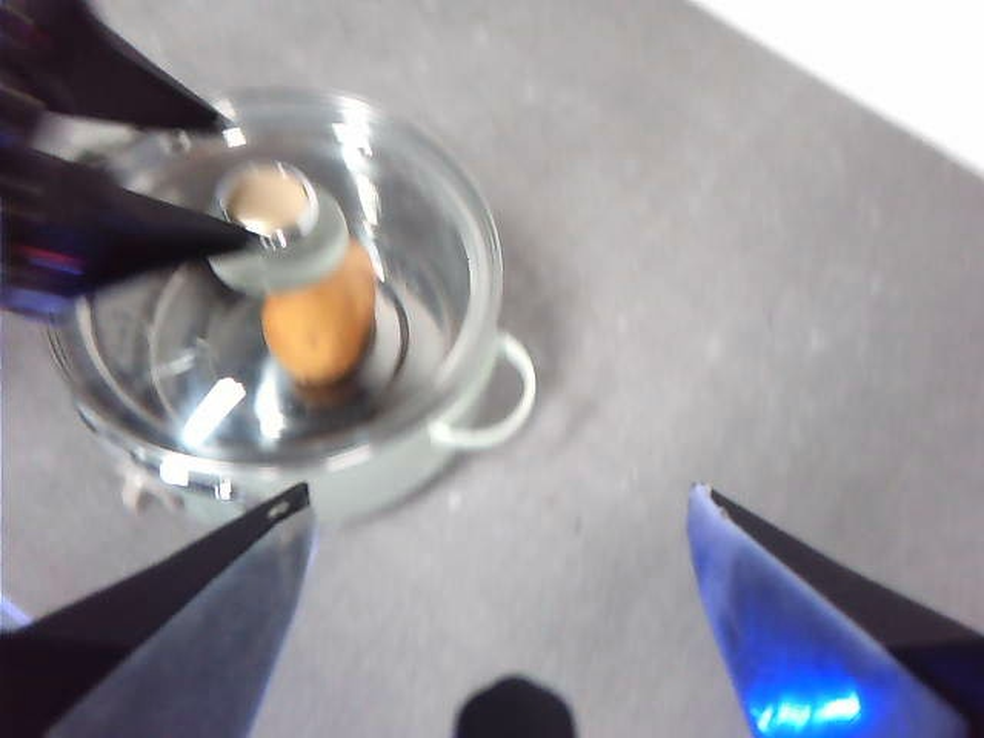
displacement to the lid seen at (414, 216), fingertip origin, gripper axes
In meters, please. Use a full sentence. From the current fingertip position, the lid seen at (414, 216) is reached by moving 0.055 meters to the left, 0.004 meters up and 0.321 meters forward.
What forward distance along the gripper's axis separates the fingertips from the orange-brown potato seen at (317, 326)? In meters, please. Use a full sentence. The forward offset of the orange-brown potato seen at (317, 326) from the gripper's fingertips along the gripper's pointing direction is 0.270 meters.
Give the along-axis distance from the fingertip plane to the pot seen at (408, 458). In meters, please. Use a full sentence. Along the gripper's pointing direction, the pot seen at (408, 458) lies ahead of the fingertips by 0.223 meters.
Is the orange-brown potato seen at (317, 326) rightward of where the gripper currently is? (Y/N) N.
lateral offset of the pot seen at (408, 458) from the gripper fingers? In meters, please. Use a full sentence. The lateral shift required before the jaws line up with the pot seen at (408, 458) is 0.053 meters to the left.
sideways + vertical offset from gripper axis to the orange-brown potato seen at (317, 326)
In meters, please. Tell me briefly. It's 0.108 meters to the left and 0.052 meters down.
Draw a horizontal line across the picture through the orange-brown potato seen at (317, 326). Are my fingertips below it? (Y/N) Y.
